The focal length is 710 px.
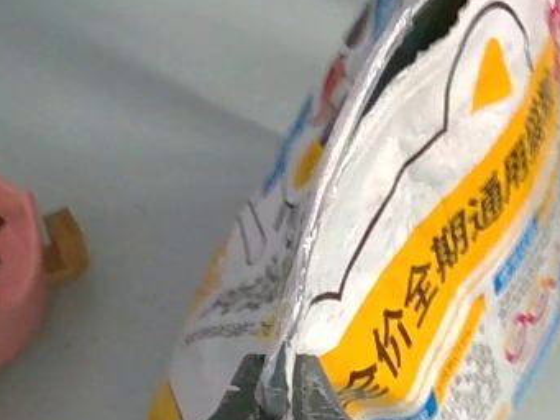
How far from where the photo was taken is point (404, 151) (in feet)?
0.523

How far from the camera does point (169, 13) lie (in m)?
0.579

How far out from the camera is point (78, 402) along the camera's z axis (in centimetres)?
39.5

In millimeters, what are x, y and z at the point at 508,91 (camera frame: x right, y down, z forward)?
(60, -31, 189)

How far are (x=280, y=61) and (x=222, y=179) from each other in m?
0.125

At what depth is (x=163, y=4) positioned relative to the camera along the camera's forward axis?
1.916 feet

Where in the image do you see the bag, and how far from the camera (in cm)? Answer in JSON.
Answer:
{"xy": [447, 200], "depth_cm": 17.5}

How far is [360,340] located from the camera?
6.06 inches

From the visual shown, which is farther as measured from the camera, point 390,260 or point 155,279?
point 155,279

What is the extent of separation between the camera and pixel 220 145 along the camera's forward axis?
20.11 inches

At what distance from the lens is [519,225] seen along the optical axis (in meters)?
0.211

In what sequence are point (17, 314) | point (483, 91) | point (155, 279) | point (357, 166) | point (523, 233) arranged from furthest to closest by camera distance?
point (155, 279) > point (17, 314) > point (523, 233) > point (483, 91) > point (357, 166)

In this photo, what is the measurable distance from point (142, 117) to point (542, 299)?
341 mm

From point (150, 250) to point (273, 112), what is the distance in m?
0.147

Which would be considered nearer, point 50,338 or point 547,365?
point 50,338

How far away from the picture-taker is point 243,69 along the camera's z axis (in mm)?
554

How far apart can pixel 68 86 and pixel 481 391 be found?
404mm

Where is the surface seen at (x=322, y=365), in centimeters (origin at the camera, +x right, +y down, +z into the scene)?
(0.8, 3.0, 13.5)
